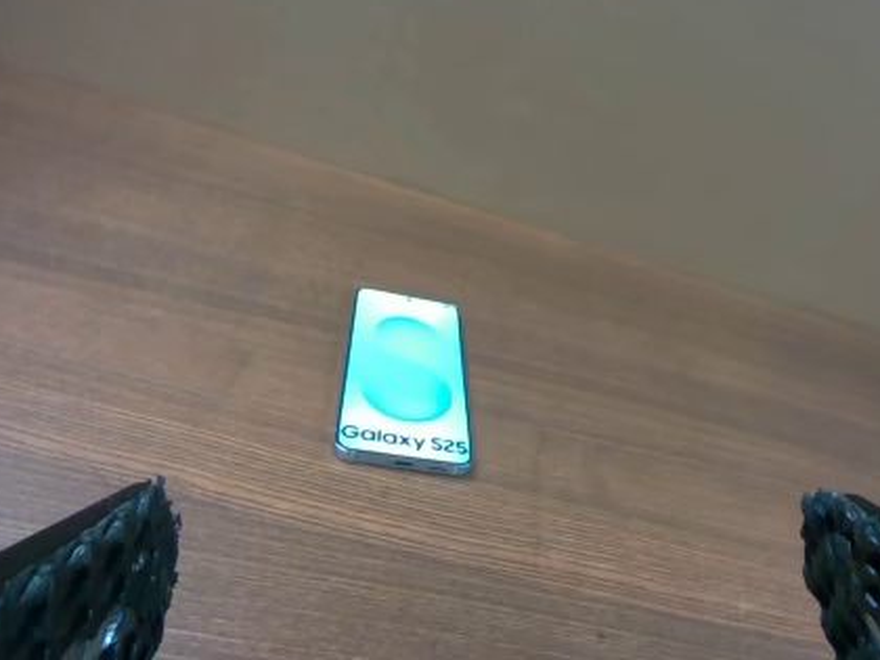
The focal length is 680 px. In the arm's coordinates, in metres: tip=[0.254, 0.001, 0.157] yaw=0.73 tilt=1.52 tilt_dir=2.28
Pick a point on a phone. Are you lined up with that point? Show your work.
Phone: at (403, 428)
Where the gripper would land if it went straight down: below the picture
Gap right in the picture: about 0.000 m
Gap up in the picture: about 0.195 m
Picture right, in the arm's axes = (cos(yaw), sin(yaw)) = (cos(0.73), sin(0.73)) = (0.745, 0.667)
Picture up, in the arm's axes = (-sin(yaw), cos(yaw)) = (-0.667, 0.745)
Move = gap right * picture right + gap up * picture up = 0.000 * (0.745, 0.667) + 0.195 * (-0.667, 0.745) = (-0.130, 0.145) m
Goal = tip + move = (0.254, 0.001) + (-0.130, 0.145) = (0.124, 0.146) m
Length of the move = sqrt((-0.130)^2 + 0.145^2) = 0.195 m
Lined up (within 0.02 m)? 0.195 >= 0.02, so no
